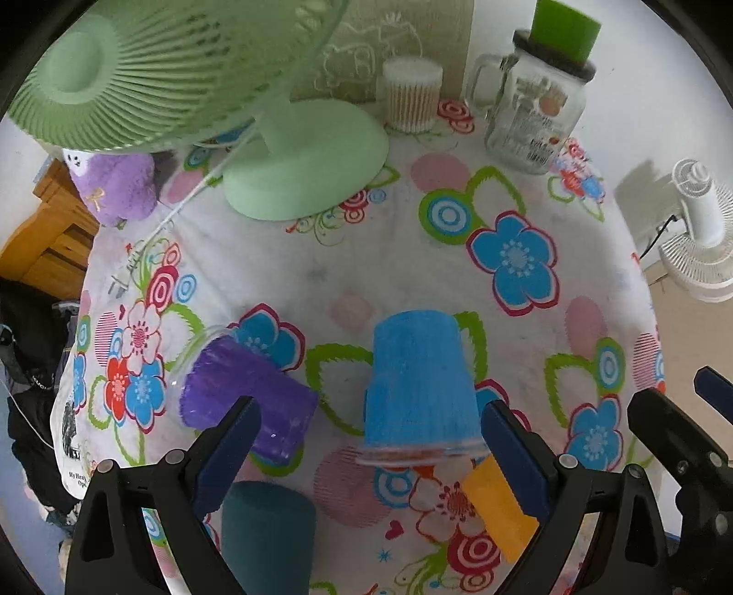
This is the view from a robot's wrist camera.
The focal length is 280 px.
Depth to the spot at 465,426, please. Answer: about 0.12 meters
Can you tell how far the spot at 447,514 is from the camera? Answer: about 0.16 meters
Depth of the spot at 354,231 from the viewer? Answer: about 0.22 meters
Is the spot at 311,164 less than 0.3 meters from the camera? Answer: yep
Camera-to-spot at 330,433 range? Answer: about 0.19 meters
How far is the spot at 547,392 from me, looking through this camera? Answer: about 0.18 meters
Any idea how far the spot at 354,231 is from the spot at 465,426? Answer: about 0.17 meters
